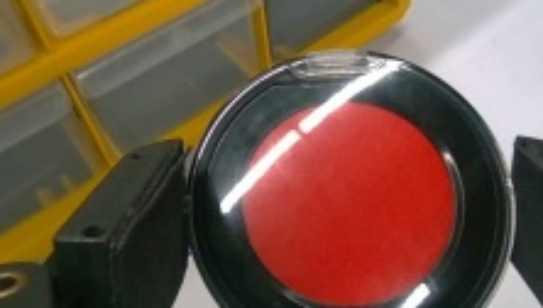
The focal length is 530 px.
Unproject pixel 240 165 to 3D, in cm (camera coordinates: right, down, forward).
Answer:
(-0.5, 0.2, 8.7)

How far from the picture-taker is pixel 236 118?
0.292ft

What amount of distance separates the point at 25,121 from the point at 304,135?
0.209 meters

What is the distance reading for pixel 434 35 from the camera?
417 millimetres

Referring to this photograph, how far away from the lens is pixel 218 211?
0.086m

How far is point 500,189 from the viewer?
0.271ft

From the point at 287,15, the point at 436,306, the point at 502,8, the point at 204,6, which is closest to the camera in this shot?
the point at 436,306

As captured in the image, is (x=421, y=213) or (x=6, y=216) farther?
(x=6, y=216)

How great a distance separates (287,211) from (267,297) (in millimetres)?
13

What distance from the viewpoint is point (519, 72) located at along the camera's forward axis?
387 millimetres

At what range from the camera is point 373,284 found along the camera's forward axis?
81 mm

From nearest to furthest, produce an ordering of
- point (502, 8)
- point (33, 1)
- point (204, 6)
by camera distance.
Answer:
point (33, 1)
point (204, 6)
point (502, 8)

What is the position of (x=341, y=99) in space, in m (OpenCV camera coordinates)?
(0.012, -0.009, 0.089)

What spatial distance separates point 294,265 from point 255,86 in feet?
0.099

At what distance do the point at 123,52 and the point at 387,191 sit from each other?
0.715ft

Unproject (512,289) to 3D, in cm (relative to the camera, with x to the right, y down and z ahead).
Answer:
(13.2, 7.4, 28.6)

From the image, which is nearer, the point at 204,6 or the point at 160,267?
the point at 160,267

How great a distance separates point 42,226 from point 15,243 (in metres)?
0.016

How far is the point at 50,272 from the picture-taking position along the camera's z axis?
68 millimetres

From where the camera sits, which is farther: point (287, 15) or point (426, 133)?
point (287, 15)

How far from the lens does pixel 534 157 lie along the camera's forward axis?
0.286ft

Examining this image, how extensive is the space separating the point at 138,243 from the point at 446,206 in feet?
0.153

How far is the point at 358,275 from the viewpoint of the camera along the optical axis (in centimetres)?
8.1
